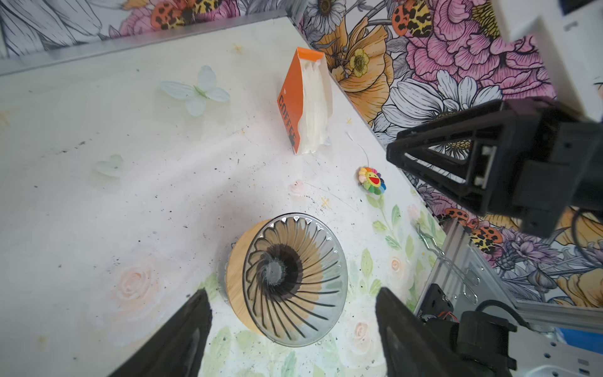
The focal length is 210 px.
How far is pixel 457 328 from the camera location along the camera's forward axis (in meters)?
0.36

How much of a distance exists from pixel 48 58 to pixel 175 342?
48.4cm

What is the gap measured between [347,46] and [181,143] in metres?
0.50

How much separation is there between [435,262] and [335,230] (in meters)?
0.29

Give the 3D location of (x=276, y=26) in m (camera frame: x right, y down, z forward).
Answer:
(-0.045, -0.374, 0.548)

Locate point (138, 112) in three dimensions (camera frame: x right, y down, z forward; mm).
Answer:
(-254, -104, 345)

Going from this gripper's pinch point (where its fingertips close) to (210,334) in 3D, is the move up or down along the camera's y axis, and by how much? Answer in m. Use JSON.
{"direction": "down", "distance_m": 0.147}

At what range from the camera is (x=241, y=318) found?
219mm

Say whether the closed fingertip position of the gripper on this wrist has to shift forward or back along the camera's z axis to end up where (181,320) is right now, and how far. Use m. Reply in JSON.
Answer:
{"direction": "back", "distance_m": 0.021}

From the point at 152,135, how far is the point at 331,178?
1.116 feet

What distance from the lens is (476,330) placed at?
12.75 inches

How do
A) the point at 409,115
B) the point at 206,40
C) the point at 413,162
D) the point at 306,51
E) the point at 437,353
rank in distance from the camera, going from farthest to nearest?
the point at 409,115
the point at 206,40
the point at 306,51
the point at 413,162
the point at 437,353

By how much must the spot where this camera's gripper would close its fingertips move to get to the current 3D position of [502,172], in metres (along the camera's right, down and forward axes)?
(0.134, -0.056, 0.042)

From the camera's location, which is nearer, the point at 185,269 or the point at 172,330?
the point at 172,330

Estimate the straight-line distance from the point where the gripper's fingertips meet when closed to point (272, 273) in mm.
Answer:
185

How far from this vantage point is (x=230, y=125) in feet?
1.33

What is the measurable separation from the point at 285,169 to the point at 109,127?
11.31 inches

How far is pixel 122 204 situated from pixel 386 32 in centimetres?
62.0

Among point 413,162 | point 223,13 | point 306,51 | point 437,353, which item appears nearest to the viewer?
point 437,353

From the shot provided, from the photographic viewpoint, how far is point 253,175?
39.2 centimetres

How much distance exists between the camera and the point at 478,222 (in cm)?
57.2

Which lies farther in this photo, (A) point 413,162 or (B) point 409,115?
(B) point 409,115

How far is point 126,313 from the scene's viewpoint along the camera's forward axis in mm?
265

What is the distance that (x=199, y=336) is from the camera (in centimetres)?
8.4

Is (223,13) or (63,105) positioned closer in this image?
(63,105)

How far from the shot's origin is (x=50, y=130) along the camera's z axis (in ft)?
0.96

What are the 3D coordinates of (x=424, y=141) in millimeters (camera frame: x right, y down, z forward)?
(103, -29, 166)
